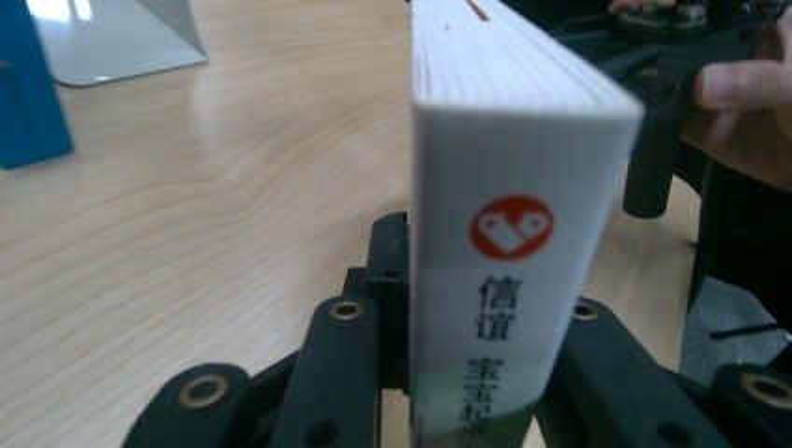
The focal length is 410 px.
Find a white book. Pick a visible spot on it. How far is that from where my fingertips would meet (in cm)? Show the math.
Where the fingertips would meet: pixel (431, 251), depth ≈ 11.4 cm
White book: pixel (525, 122), depth ≈ 3.8 cm
Ahead = object depth − fingertip depth = 3.8 − 11.4 = -7.6 cm
Right of the fingertips ≈ 0.2 cm
Down from the fingertips ≈ -1.7 cm
Total distance = √(ahead² + right² + down²) = √((-7.6)² + 0.2² + (-1.7)²) = 7.8 cm
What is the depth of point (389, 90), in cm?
32.4
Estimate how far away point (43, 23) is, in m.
0.241
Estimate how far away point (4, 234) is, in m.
0.157
